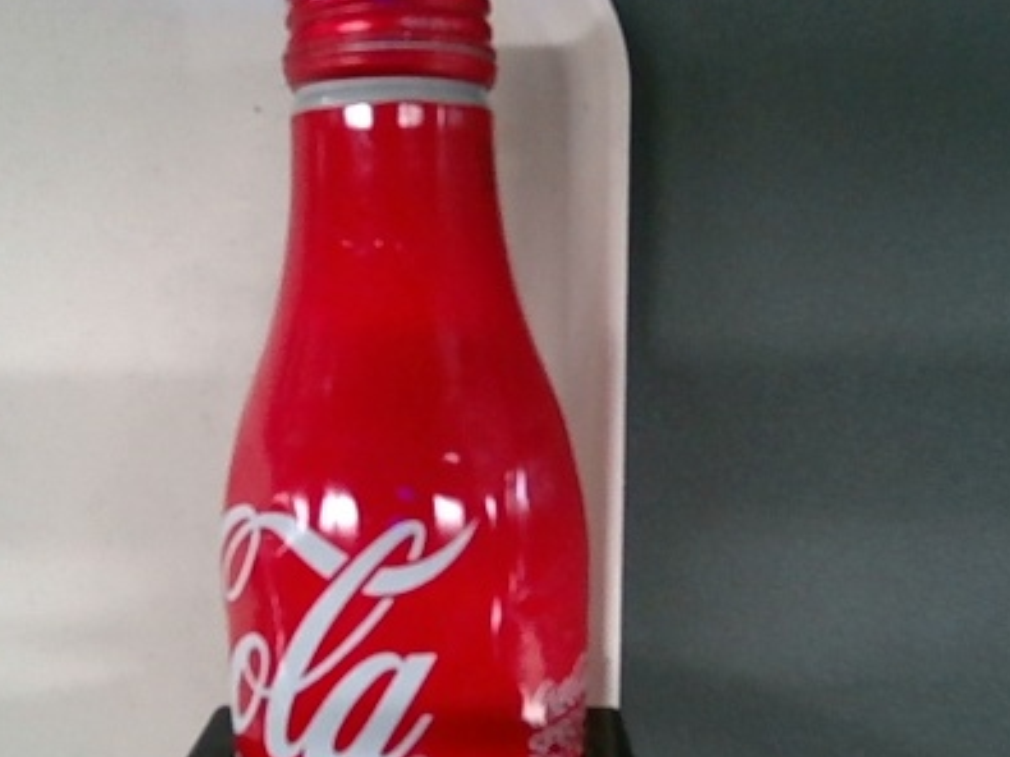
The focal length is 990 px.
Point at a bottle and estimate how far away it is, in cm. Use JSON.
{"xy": [407, 512], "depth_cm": 11.3}
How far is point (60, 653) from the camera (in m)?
0.19
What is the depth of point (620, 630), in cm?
18.8
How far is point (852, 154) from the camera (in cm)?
18.0
